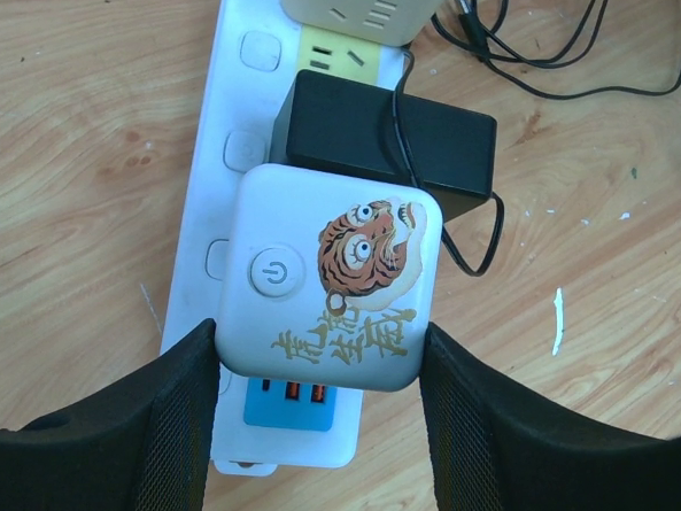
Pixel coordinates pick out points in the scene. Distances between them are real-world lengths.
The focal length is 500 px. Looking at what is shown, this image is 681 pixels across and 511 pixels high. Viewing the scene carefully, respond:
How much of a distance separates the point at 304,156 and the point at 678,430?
25.6 cm

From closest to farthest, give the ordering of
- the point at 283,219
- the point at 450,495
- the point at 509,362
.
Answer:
the point at 450,495, the point at 283,219, the point at 509,362

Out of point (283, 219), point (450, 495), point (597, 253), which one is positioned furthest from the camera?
point (597, 253)

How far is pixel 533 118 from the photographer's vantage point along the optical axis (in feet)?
0.86

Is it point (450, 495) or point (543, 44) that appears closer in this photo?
point (450, 495)

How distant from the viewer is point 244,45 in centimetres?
18.9

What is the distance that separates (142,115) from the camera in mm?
210

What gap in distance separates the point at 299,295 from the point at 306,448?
3.19 inches

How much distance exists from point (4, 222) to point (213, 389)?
13.4 centimetres

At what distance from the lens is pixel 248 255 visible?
0.405 ft

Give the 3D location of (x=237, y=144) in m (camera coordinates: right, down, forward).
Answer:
(-0.039, -0.042, 0.185)

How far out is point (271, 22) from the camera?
193mm

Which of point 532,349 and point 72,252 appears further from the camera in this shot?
point 532,349

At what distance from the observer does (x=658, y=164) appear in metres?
0.28

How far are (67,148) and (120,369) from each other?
0.09 m

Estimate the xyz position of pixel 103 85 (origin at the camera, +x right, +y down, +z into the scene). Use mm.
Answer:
(-100, -72, 207)

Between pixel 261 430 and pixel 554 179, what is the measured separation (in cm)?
19.3

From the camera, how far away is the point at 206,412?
11.0cm

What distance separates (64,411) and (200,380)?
3.1 cm

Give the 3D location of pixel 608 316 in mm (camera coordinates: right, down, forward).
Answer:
(140, 32, 261)

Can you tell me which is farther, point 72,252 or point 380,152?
point 72,252

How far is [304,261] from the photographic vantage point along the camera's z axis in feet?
0.41

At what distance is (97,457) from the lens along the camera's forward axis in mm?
60
